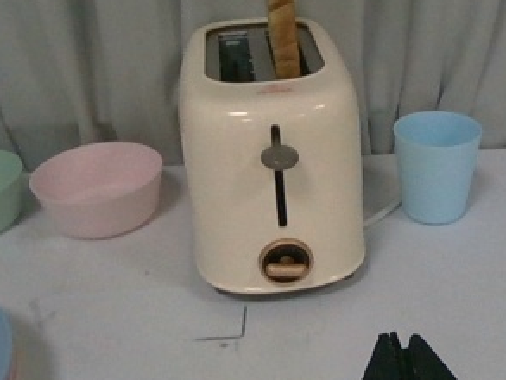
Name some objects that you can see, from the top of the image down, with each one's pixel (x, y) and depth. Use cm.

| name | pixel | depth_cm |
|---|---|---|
| light blue cup | [436, 151] | 58.2 |
| cream toaster | [273, 164] | 44.7 |
| pink bowl | [106, 189] | 67.9 |

